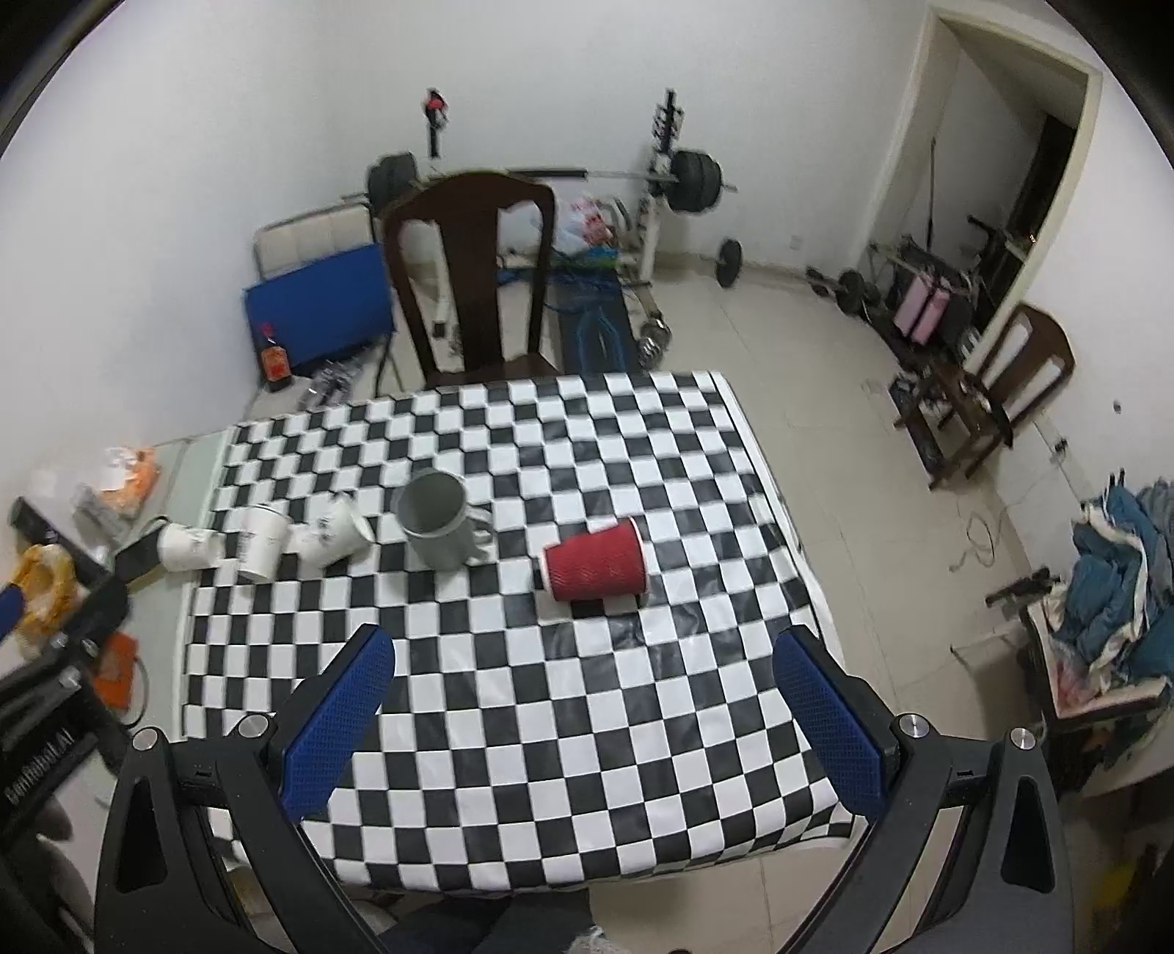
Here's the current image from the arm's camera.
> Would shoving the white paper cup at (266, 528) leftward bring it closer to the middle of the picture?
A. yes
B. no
B. no
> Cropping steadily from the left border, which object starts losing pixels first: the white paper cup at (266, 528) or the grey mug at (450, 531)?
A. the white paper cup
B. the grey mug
A. the white paper cup
